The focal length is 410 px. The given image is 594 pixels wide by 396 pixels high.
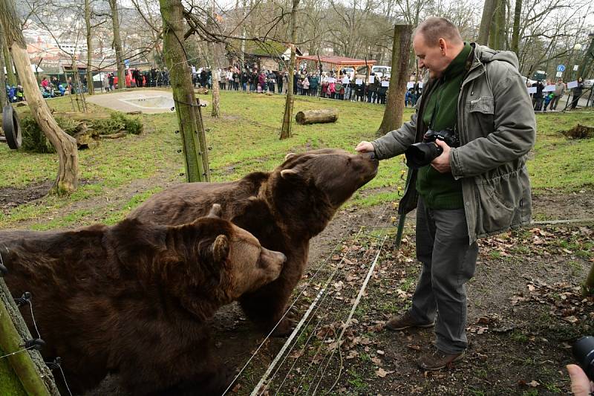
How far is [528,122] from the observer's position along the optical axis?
308cm

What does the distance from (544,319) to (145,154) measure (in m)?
13.7

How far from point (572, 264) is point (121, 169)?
39.9 feet

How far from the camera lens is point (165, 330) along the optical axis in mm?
3365

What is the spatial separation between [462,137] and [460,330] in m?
1.84

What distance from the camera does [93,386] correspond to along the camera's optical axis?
11.6 ft

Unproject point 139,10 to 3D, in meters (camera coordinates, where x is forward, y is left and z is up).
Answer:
(6.03, 2.32, 2.78)

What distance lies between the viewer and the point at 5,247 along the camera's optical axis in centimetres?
326

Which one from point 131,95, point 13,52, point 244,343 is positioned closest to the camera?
point 244,343

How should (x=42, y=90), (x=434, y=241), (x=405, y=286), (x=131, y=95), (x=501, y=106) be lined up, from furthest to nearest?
(x=42, y=90) > (x=131, y=95) > (x=405, y=286) > (x=434, y=241) > (x=501, y=106)

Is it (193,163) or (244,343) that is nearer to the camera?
(244,343)

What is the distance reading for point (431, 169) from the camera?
363cm

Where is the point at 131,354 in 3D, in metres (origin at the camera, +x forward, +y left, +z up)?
(3.30, 1.34, -1.27)

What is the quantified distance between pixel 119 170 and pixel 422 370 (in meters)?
11.7

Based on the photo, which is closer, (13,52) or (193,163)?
(193,163)

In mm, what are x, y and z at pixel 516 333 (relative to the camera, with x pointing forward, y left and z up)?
(4434, -2384, -1469)

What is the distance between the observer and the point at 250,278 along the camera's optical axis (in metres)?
3.91

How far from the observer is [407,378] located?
3936 millimetres

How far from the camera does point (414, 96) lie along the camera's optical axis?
1262 inches

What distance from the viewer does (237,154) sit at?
14.3m

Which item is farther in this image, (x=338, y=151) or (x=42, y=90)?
(x=42, y=90)

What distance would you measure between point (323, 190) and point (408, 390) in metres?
2.22

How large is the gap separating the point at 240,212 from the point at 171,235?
1.06m
